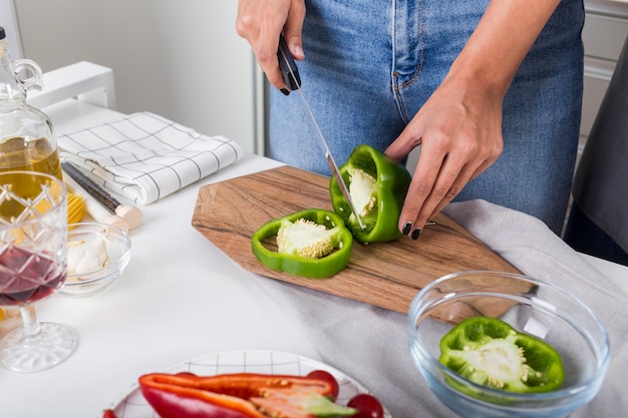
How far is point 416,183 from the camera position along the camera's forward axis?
3.10 feet

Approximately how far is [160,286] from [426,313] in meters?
0.36

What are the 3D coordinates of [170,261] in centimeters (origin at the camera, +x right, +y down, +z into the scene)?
(-20, 7, 97)

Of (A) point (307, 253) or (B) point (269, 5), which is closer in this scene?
(A) point (307, 253)

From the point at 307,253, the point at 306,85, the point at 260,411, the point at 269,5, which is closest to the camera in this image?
the point at 260,411

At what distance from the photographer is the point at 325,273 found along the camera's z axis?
91cm

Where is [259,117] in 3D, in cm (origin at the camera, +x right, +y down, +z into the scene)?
(-20, -34, 254)

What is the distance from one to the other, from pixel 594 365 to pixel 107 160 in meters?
0.83

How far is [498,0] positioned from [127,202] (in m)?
0.66

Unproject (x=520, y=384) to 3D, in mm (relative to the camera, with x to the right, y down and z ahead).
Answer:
(200, 170, 665)

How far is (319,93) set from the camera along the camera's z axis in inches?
50.7

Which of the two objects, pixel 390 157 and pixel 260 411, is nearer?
pixel 260 411

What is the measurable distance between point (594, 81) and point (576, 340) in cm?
160

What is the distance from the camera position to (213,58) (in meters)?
2.46

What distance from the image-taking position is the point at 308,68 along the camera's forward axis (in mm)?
1296

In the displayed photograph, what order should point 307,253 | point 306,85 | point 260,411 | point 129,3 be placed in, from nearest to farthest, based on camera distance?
point 260,411 → point 307,253 → point 306,85 → point 129,3

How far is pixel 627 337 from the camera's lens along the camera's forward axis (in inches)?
32.5

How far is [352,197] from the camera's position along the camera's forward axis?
3.42ft

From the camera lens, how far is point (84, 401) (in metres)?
0.73

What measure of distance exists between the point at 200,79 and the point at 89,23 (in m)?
0.44

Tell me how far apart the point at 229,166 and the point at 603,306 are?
68 centimetres

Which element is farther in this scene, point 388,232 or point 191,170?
point 191,170

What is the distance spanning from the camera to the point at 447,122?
945 mm
